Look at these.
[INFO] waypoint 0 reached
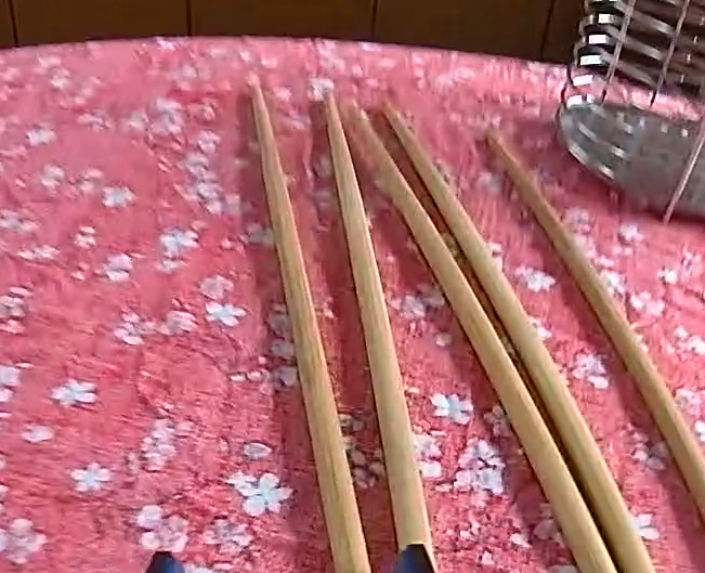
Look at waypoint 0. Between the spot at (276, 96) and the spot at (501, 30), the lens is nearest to the spot at (276, 96).
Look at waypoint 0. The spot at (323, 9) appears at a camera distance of one hundred thirty centimetres.
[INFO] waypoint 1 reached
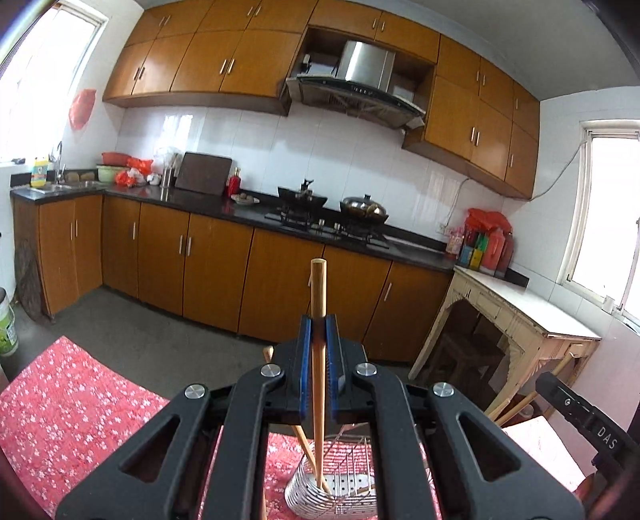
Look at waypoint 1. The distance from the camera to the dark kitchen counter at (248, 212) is one hundred thirty-four centimetres.
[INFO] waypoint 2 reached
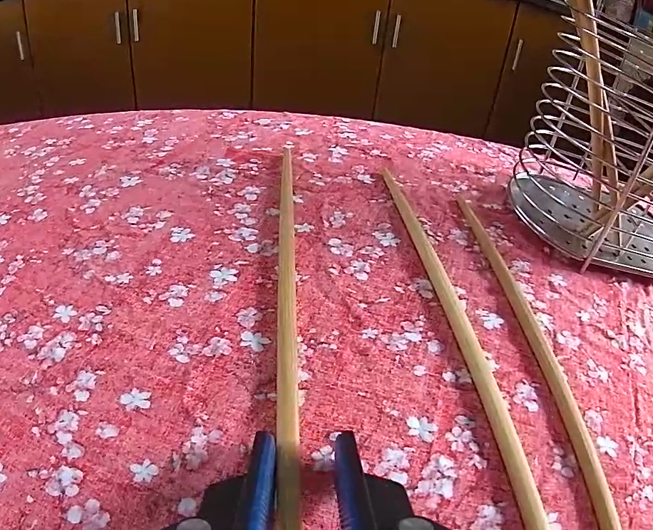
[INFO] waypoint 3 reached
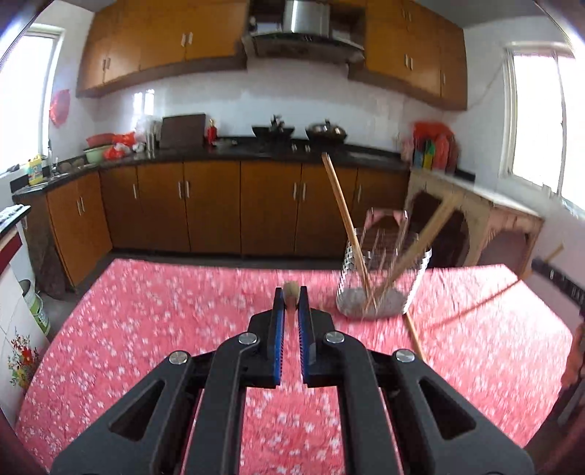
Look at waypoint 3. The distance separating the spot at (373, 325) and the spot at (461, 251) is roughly one hundred thirty-nine centimetres.
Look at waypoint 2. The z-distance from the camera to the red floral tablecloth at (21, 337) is fourteen centimetres.
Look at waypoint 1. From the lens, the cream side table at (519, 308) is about seventy-two centimetres away.
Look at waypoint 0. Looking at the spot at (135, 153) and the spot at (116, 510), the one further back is the spot at (135, 153).
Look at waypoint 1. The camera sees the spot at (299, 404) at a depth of six centimetres.
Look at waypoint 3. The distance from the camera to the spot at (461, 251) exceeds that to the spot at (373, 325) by ninety-one centimetres.
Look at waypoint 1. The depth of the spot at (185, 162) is one hundred fifty-seven centimetres.
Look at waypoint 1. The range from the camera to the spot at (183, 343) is one hundred twenty-one centimetres.
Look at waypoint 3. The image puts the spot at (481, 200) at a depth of seventy-five centimetres.
